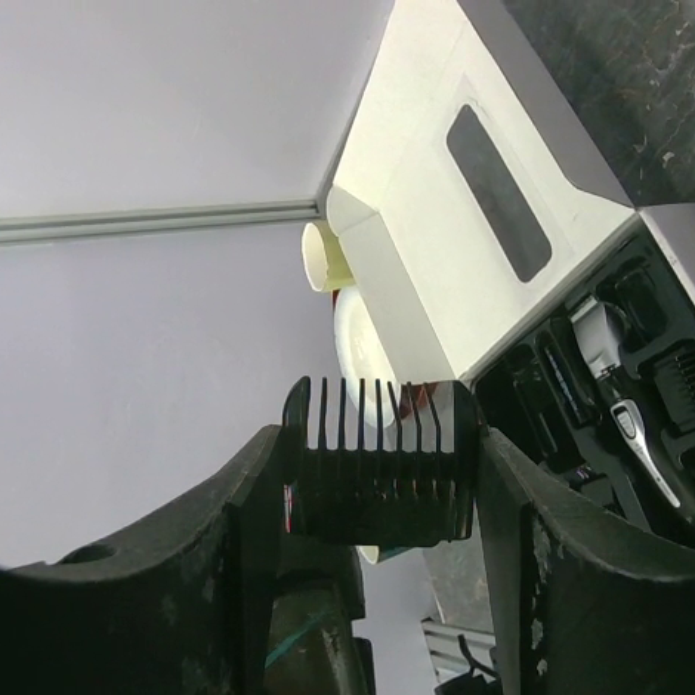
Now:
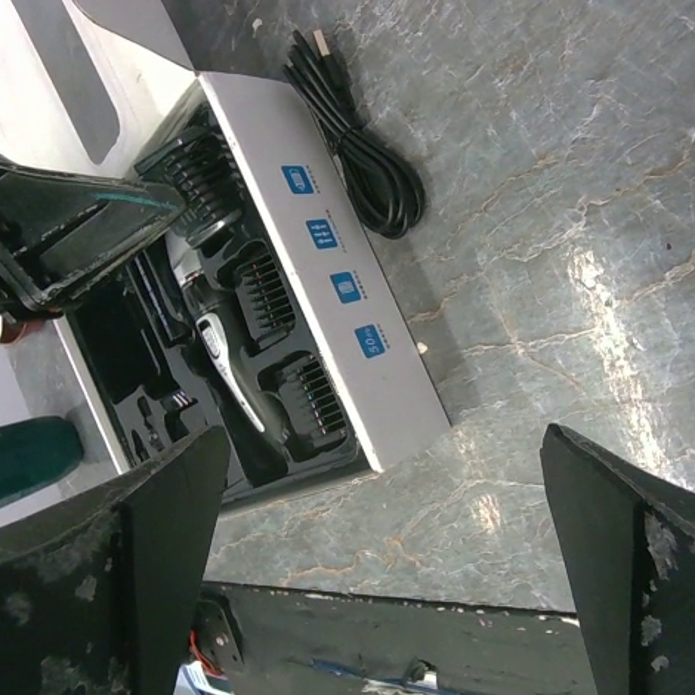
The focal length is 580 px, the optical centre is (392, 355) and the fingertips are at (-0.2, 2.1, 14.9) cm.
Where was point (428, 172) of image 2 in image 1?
out of view
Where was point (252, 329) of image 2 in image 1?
[673, 414]
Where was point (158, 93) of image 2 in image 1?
[595, 227]
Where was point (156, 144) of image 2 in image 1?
[585, 264]
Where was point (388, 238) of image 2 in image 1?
out of view
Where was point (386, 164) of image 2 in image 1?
out of view
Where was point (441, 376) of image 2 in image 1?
out of view
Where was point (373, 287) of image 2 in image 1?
out of view
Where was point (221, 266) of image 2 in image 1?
[643, 361]
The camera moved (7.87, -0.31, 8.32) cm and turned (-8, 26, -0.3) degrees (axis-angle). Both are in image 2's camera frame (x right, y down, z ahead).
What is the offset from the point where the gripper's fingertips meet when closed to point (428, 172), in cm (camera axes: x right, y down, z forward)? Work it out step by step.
In image 1: out of view, so can't triangulate
Estimated depth ≈ 27.8 cm
Right of the camera = (x − centre x) × depth / focal length = (428 − 392) × 27.8 / 580 = 1.7 cm
Down from the camera = (y − centre y) × depth / focal length = (172 − 355) × 27.8 / 580 = -8.8 cm
From the fingertips = (right, down, depth) − fingertips = (1.7, -8.8, 27.8) − (-0.2, 2.1, 14.9) = (1.9, -10.9, 12.9) cm
If I closed now, would that point be between the fingertips? no
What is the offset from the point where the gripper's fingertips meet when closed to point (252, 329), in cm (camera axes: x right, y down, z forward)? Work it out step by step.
In image 1: (673, 414)
Lens distortion: small
Without the rotation = (673, 414) rotated by (8, -26, 0.3) degrees = (390, 330)
Parallax in x = 390 − 252 = 138 px
Pixels from centre = 390 − 392 = -2 px
Depth = (focal length × move right − pixels from centre × move ahead) / parallax = (580 × 7.87 − (-2) × 8.32) / 138 = (4564.6 − (-16.64)) / 138 = 4581.24 / 138 = 33.2 cm
Right of the camera = (x − centre x) × depth / focal length = (252 − 392) × 33.2 / 580 = -8.0 cm
Down from the camera = (y − centre y) × depth / focal length = (329 − 355) × 33.2 / 580 = -1.5 cm
From the fingertips = (right, down, depth) − fingertips = (-8.0, -1.5, 33.2) − (-0.2, 2.1, 14.9) = (-7.8, -3.6, 18.3) cm
If I closed now, would that point be between the fingertips? no
